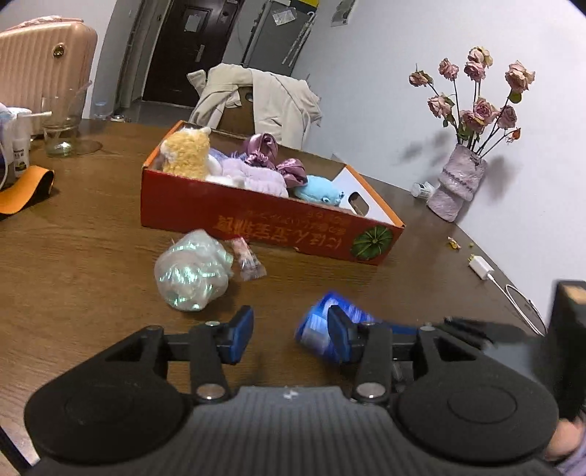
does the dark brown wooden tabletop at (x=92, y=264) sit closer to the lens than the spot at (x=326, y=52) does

yes

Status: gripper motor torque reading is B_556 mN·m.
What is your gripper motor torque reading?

B_556 mN·m

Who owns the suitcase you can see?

Can't tell from the photo.

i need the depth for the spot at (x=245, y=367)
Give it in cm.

19.0

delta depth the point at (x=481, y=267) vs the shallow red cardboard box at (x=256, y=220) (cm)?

21.2

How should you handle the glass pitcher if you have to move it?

Grip gently and keep it upright.

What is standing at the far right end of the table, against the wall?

It is a vase of pinkish flowers.

